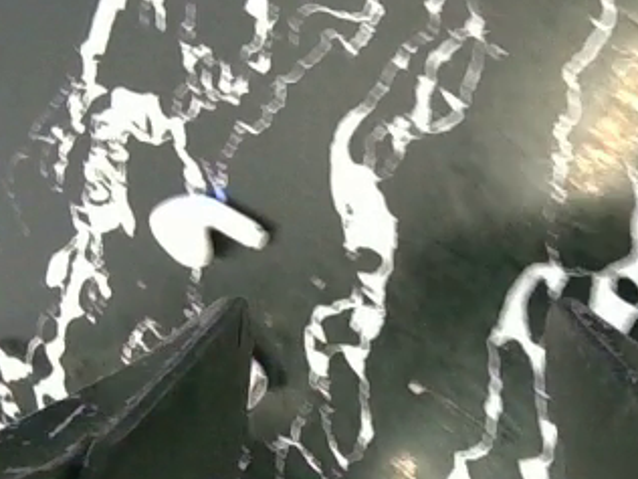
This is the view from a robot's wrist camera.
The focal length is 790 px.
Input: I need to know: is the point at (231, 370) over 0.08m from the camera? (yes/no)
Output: Yes.
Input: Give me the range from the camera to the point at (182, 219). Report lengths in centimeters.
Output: Its depth is about 21.5cm.
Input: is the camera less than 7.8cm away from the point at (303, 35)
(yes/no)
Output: No.
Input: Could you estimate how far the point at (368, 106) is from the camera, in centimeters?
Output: Roughly 17.9cm from the viewpoint.
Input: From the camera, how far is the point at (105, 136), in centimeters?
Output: Somewhere near 24.0cm.
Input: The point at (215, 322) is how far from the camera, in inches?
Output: Roughly 5.2in.
